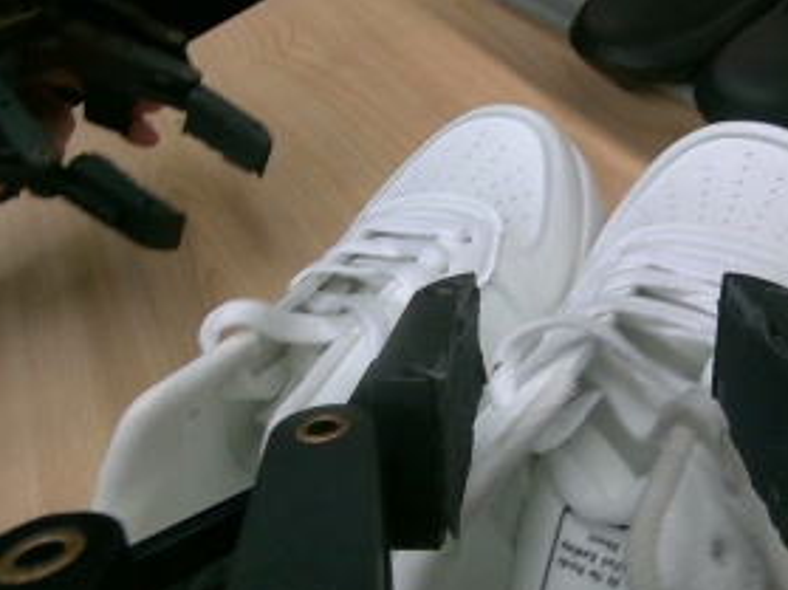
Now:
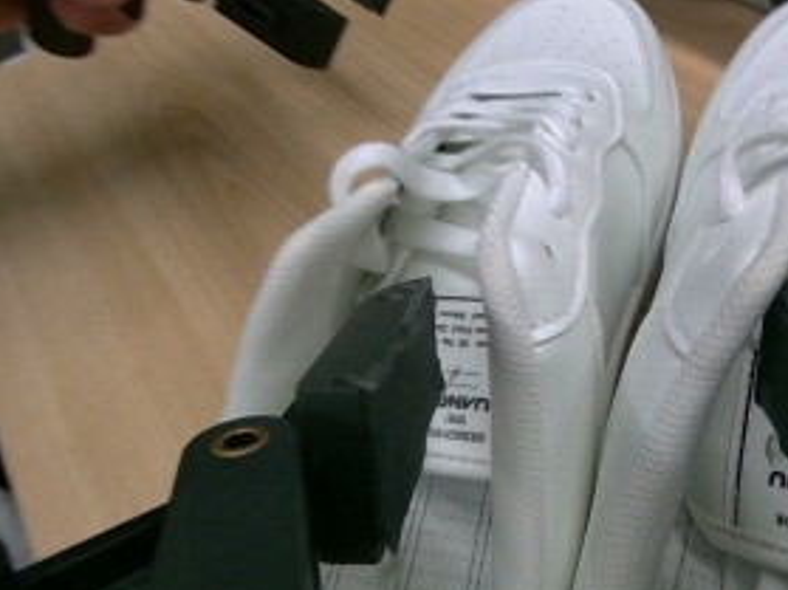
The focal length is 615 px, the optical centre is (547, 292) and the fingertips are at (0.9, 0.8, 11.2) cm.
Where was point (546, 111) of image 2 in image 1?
[410, 262]
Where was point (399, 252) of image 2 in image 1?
[291, 377]
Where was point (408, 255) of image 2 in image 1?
[296, 380]
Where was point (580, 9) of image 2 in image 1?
[497, 135]
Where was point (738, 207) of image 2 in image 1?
[506, 397]
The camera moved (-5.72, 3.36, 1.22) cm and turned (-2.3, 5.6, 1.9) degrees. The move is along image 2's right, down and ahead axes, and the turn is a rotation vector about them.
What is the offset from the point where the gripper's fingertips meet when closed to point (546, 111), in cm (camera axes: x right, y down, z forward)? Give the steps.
Same point in image 1: (410, 262)
Lens distortion: small
Without the rotation = (410, 262) rotated by (2.3, -5.6, -1.9) degrees = (343, 242)
Parallax in x = 343 - 546 = -203 px
Pixels from centre = 343 - 547 = -204 px
Depth = (focal length * move right - pixels from centre * move ahead) / parallax = (615 * (-5.72) - (-204) * 1.22) / (-203) = (-3517.8 - (-248.88)) / (-203) = -3268.92 / (-203) = 16.1 cm
Right of the camera = (x - centre x) * depth / focal length = (546 - 547) * 16.1 / 615 = 0.0 cm
Down from the camera = (y - centre y) * depth / focal length = (111 - 292) * 16.1 / 615 = -4.7 cm
Offset = (right, down, depth) - fingertips = (0.0, -4.7, 16.1) - (0.9, 0.8, 11.2) = (-0.9, -5.5, 4.9) cm
Would closing now pinch that exact spot? no
